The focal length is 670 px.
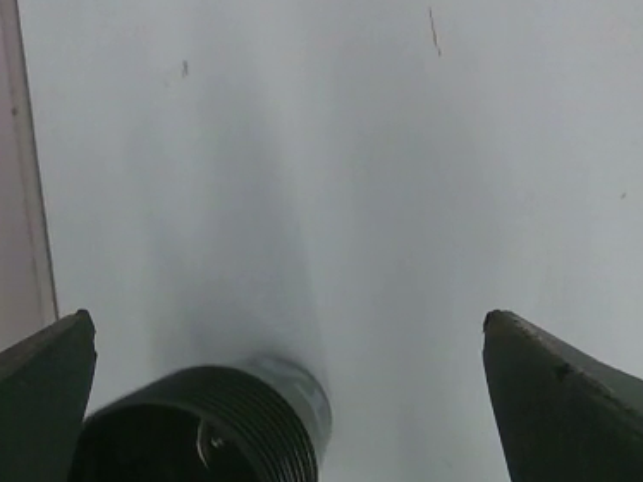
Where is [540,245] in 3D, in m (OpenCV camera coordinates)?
(0.108, 0.002, 0.337)

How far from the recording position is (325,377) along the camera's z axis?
36.2cm

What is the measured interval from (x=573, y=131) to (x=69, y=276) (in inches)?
11.47

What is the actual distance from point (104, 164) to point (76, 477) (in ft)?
0.663

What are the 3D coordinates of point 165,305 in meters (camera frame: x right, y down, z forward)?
(-0.090, 0.037, 0.383)

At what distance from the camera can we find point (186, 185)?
0.379 m

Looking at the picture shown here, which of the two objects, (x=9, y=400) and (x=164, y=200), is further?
(x=164, y=200)

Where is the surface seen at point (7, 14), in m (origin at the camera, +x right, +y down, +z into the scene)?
(-0.197, -0.142, 0.412)

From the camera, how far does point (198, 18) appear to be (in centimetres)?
37.6

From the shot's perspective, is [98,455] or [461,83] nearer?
[98,455]

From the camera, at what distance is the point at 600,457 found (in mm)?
93

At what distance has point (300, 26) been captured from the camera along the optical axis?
0.363 meters

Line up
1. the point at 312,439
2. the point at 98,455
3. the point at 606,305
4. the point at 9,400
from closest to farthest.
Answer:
the point at 9,400 < the point at 98,455 < the point at 312,439 < the point at 606,305

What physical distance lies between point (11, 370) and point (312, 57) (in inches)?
11.33

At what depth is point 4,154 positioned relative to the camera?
0.431 metres

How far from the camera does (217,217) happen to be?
375 millimetres

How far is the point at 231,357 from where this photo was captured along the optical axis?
374 millimetres

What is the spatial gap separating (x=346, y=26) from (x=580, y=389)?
0.960 feet

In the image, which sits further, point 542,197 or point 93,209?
point 93,209

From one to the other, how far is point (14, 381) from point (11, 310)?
1.128 feet

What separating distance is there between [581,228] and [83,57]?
294 mm

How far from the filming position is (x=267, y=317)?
369mm

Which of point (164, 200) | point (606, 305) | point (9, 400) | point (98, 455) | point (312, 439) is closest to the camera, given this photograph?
point (9, 400)
